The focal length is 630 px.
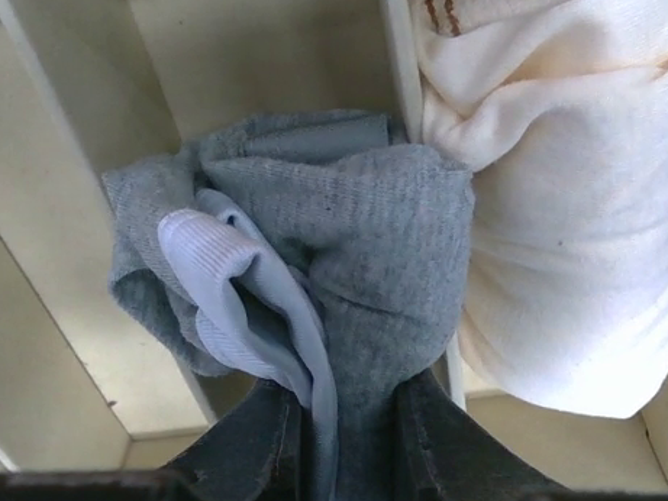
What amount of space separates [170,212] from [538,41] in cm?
6.3

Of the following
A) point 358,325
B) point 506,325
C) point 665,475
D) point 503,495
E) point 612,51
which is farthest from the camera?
point 665,475

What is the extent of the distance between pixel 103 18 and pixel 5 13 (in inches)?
1.20

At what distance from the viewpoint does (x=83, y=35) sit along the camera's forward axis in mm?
116

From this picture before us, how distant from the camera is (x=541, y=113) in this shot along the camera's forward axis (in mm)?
91

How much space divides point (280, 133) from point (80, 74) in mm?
36

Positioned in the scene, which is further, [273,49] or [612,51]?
[273,49]

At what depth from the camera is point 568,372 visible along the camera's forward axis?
5.13 inches

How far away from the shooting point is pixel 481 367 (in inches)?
5.83

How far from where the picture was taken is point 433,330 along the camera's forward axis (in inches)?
4.28

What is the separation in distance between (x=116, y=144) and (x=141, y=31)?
33 millimetres

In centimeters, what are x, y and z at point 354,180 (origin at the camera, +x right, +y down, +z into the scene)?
(0.3, -1.1, 10.0)

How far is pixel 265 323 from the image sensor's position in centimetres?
10.6

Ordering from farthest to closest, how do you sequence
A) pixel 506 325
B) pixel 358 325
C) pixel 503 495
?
pixel 506 325
pixel 358 325
pixel 503 495

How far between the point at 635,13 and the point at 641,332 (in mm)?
64

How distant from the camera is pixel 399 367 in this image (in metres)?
0.108

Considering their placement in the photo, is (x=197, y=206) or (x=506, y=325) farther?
(x=506, y=325)

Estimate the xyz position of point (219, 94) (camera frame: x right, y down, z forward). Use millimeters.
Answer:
(-27, -36, 150)

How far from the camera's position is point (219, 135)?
4.72 inches

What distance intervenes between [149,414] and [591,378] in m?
0.149

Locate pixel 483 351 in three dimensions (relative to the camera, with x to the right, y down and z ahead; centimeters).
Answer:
(3.4, 2.3, 14.2)

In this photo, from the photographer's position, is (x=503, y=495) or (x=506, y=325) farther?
(x=506, y=325)

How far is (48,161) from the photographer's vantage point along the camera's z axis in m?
0.161
